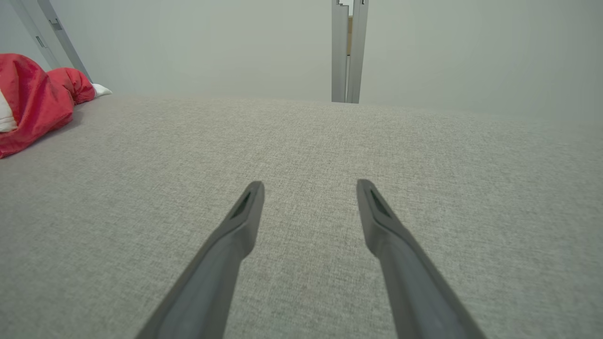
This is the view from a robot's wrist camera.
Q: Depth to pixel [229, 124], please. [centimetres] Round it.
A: 27 cm.
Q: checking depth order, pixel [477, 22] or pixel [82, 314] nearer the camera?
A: Pixel [82, 314].
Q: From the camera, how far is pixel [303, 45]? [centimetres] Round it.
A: 57 cm.
